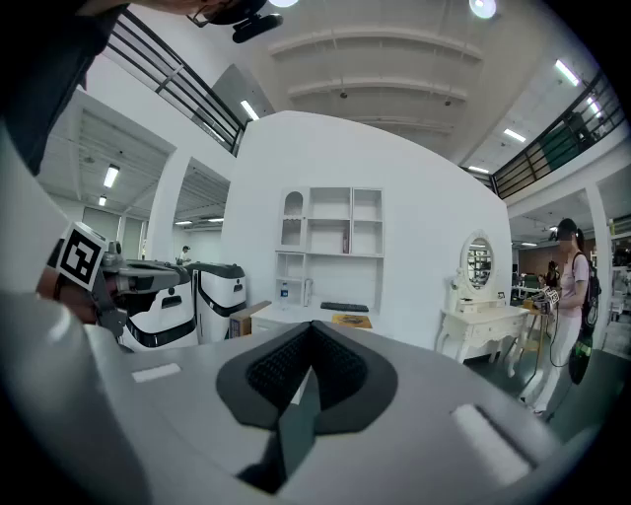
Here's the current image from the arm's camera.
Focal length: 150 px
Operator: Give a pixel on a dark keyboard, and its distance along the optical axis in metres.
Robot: <343, 308>, 1.31 m
